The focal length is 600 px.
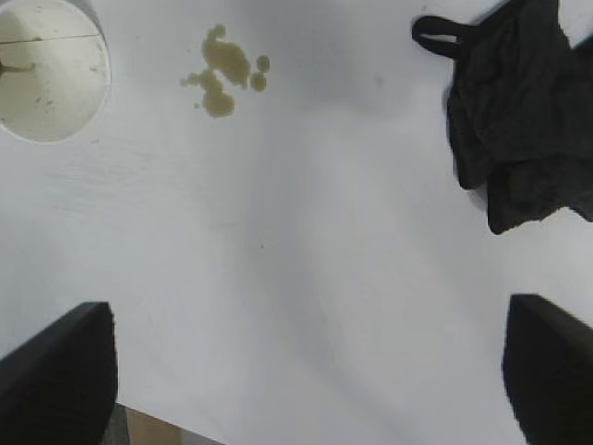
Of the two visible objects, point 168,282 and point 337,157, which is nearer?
point 337,157

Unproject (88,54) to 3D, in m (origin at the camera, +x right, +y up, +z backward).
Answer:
(-0.133, 0.108, -0.380)

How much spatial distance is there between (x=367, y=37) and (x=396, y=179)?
0.075 m

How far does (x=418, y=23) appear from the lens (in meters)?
0.284

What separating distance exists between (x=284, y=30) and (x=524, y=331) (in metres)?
0.246

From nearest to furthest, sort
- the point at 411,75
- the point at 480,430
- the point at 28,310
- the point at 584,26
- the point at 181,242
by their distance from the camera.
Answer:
the point at 584,26 → the point at 411,75 → the point at 480,430 → the point at 181,242 → the point at 28,310

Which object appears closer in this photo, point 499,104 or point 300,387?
point 499,104

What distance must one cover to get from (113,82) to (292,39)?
0.129 metres

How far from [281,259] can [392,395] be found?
102 millimetres

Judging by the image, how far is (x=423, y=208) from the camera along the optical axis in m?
0.316

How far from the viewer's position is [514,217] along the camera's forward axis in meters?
0.267

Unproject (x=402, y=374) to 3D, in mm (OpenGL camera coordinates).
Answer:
(61, -87, -350)

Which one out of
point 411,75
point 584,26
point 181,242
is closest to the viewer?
point 584,26

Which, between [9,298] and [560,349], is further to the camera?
[9,298]

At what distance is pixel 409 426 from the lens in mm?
358

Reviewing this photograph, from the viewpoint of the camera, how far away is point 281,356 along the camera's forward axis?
0.383 m

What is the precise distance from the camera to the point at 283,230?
35.8 centimetres

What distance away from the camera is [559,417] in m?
0.102

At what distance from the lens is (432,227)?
0.317 meters

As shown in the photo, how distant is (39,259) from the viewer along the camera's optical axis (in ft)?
1.487

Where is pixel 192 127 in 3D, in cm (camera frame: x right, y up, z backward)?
(-6.4, 5.8, -36.4)

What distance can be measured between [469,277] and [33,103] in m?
0.306

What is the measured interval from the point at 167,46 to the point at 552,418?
1.016ft
